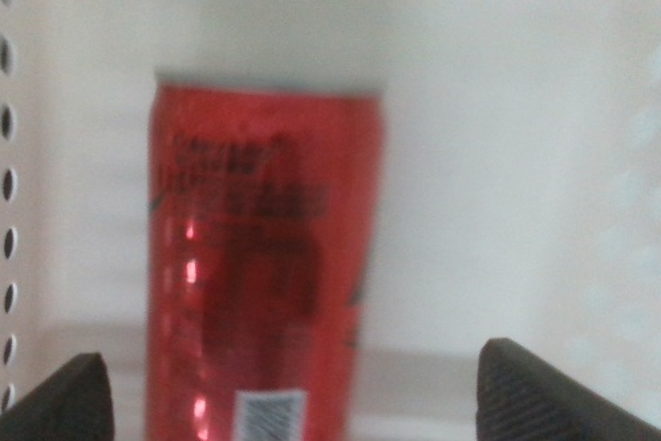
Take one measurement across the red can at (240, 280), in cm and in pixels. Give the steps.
Actual size ≈ 6.2 cm
Edge pixels: (150, 278), (362, 283)
Apparent size = √((362 - 150)² + (283 - 278)²) = 212 px
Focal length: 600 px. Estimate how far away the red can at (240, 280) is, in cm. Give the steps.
Depth = focal length × actual size / apparent size = 600 × 6.2 / 212 = 17.5 cm
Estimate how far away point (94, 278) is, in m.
0.186
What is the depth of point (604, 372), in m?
0.200
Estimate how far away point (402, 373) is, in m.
0.194
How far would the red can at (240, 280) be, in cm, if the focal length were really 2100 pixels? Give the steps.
Depth = focal length × actual size / apparent size = 2100 × 6.2 / 212 = 61.4 cm
